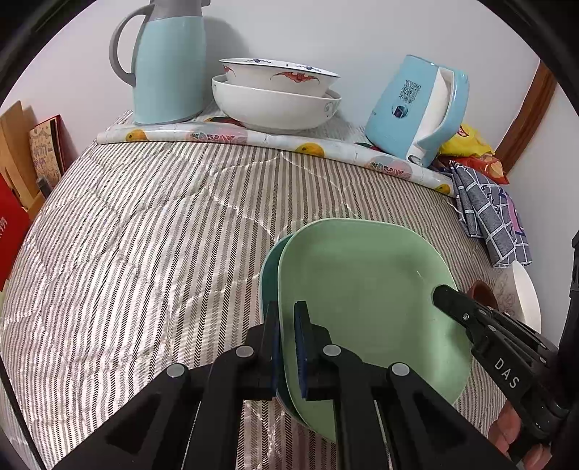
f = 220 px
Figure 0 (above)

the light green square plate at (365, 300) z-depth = 14.6 cm
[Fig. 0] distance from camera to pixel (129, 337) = 12.5 cm
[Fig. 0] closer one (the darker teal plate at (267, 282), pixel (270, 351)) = pixel (270, 351)
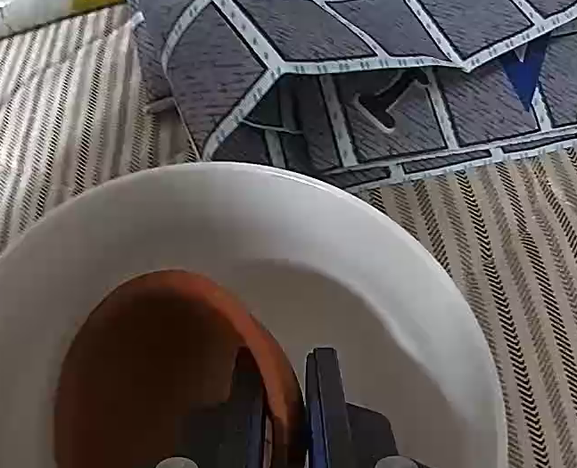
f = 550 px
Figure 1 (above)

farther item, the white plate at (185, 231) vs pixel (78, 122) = pixel (78, 122)
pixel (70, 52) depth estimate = 25.4 cm
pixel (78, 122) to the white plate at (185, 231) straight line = 12.7 cm
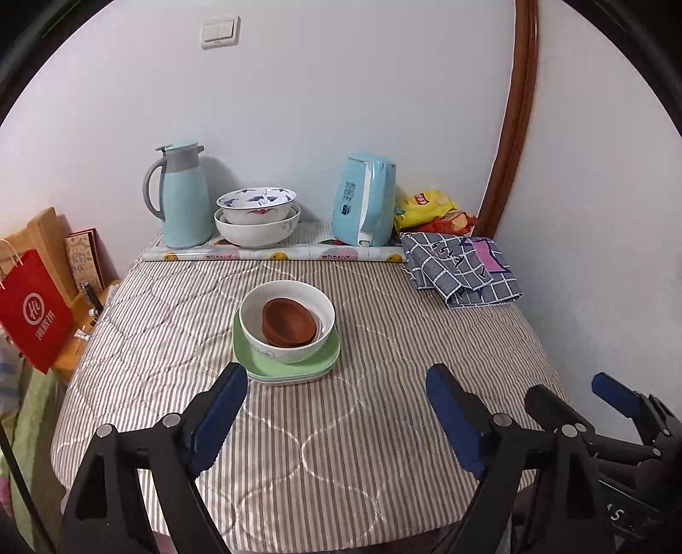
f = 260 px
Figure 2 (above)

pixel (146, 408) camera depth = 26.2 cm
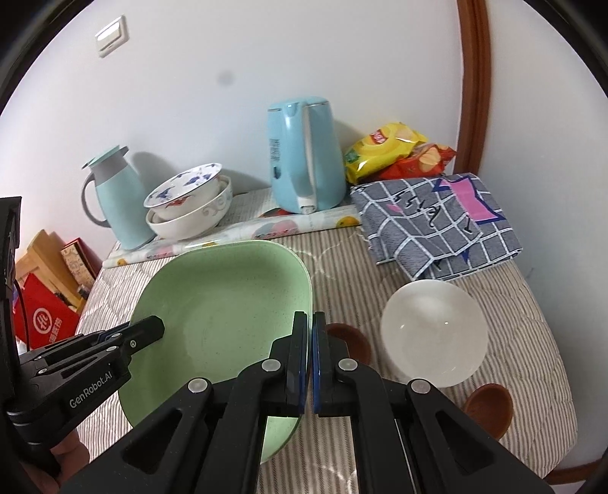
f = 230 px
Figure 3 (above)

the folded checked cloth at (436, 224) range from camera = 32.7 cm
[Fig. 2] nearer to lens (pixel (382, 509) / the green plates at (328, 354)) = pixel (382, 509)
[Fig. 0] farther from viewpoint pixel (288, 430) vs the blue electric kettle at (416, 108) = the blue electric kettle at (416, 108)
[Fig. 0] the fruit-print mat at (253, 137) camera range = 25.3 cm
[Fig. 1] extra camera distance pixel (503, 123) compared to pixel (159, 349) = 6.1 cm
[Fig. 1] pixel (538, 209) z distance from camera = 17.9 cm
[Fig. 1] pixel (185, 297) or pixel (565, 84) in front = pixel (185, 297)
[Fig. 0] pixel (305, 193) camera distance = 23.7 cm
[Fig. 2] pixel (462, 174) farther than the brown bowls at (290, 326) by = 31.6 cm
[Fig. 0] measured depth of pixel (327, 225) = 14.2 cm
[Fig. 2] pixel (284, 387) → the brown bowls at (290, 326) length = 8.2 cm
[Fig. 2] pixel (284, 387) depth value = 32.7 cm
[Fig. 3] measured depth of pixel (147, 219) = 38.2 cm
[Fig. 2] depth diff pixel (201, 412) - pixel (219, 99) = -36.5 cm
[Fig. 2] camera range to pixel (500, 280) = 51.8 cm
